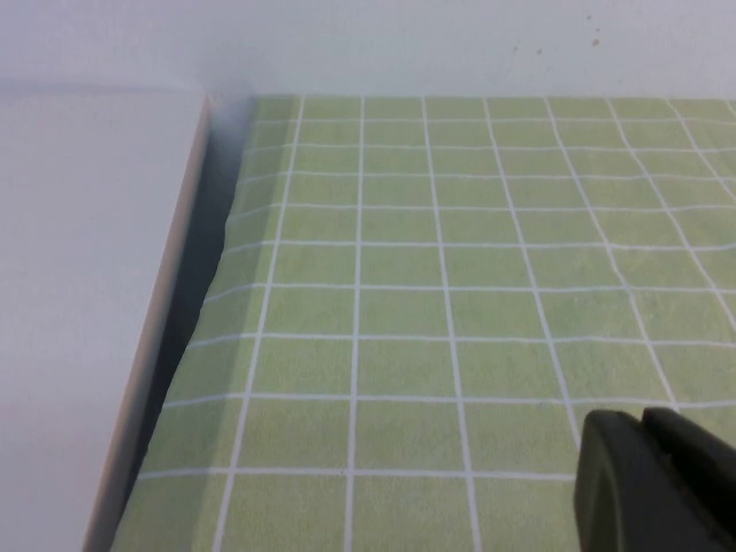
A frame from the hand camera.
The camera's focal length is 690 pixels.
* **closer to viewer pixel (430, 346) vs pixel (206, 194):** Pixel (430, 346)
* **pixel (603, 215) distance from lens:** 451 millimetres
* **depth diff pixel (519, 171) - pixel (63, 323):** 126 millimetres
